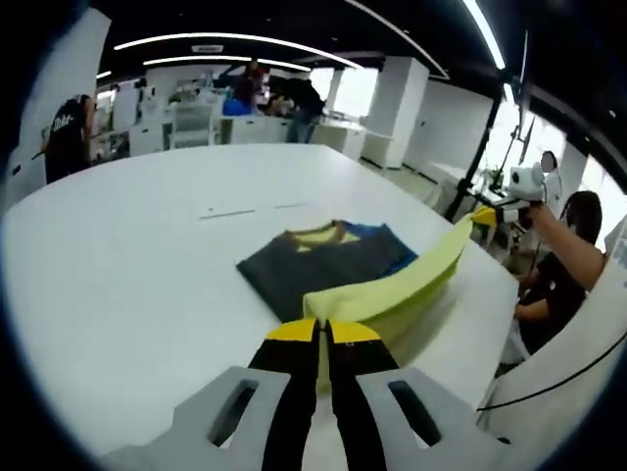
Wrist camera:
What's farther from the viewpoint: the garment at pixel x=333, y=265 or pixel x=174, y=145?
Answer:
Pixel x=174, y=145.
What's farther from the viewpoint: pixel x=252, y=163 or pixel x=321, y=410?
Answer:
Pixel x=252, y=163.
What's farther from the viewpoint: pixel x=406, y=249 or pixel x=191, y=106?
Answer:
Pixel x=191, y=106.
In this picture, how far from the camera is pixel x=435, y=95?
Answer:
343.3cm.
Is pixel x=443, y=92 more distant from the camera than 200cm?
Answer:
Yes.
